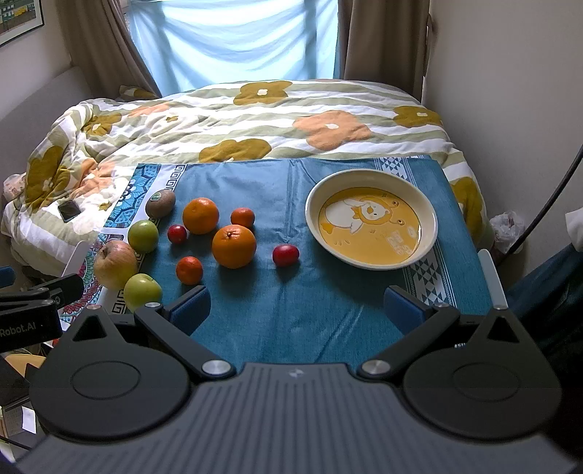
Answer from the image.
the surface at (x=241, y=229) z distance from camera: 36.4 cm
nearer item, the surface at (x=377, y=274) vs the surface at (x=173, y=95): The surface at (x=377, y=274)
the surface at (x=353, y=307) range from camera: 32.7 cm
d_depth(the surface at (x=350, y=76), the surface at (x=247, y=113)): 32.6 cm
